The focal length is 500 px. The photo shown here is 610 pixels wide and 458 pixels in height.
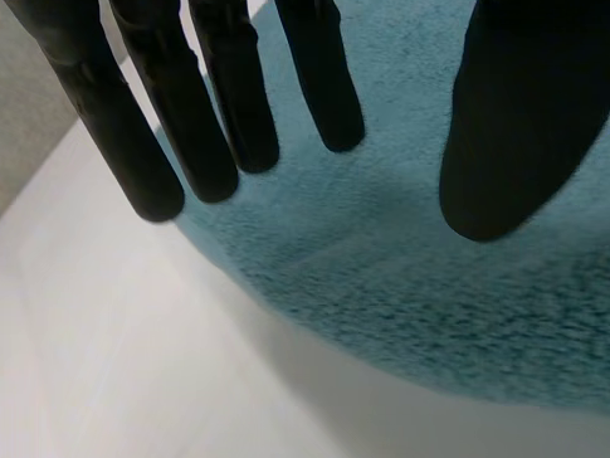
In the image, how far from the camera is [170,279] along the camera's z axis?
0.984ft

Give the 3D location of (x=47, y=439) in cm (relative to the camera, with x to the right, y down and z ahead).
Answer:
(-16.0, 13.1, 30.1)

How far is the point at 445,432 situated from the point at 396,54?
0.638 ft

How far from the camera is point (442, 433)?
15.6 centimetres

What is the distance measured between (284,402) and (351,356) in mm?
35

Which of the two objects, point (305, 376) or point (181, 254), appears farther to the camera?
point (181, 254)

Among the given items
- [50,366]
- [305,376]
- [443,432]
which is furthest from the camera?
[50,366]

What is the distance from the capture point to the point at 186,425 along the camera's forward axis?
22.8 cm

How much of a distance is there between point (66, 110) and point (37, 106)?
3.4 cm

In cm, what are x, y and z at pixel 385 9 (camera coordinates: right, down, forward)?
(4.8, -13.2, 29.7)

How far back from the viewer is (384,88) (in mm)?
260

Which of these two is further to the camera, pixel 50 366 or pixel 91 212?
pixel 91 212

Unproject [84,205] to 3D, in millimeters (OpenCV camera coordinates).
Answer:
(-207, -22, 461)

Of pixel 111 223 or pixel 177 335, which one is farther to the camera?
pixel 111 223

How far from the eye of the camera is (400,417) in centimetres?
16.7

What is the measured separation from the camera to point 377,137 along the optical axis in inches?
9.55

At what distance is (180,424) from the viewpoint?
231mm

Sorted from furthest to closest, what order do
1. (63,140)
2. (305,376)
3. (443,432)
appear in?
(63,140) → (305,376) → (443,432)

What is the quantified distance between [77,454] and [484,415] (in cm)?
23.1

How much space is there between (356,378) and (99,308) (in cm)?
22.4

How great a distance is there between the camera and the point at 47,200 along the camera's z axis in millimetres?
544

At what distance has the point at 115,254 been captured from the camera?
0.37 meters

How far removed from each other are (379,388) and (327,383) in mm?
23
